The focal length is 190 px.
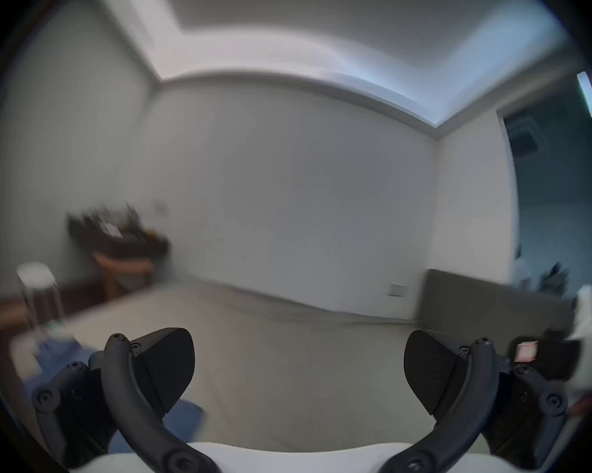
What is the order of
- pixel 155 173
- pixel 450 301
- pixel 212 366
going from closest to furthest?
pixel 212 366
pixel 450 301
pixel 155 173

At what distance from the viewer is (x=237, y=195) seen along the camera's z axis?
4.717 ft

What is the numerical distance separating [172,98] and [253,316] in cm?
229.0

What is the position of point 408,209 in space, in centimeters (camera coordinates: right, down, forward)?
(97.5, -23.8, 144.7)

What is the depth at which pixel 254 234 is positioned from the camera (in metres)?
1.439

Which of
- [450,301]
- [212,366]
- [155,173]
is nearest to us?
[212,366]

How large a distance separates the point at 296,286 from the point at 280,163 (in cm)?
97.5

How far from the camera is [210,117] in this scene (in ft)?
4.669

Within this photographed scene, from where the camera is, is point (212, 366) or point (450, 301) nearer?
point (212, 366)

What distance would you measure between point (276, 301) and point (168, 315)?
791 millimetres

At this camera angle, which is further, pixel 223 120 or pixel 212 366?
pixel 223 120

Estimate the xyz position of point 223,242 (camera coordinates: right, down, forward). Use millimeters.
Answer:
(-578, 44, 1439)

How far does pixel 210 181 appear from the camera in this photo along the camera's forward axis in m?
1.436

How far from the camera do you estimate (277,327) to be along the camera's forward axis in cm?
94.5

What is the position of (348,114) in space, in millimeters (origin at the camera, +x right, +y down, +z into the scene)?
(470, -1110, 1442)

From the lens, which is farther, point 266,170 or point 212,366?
point 266,170

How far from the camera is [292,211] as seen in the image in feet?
4.722

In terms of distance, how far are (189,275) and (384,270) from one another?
1.561 metres

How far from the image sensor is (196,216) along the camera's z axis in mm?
1438

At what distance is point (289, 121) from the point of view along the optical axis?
143.4cm

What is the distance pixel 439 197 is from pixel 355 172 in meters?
0.902

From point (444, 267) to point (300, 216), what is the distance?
1304 millimetres

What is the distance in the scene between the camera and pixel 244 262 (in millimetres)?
1438
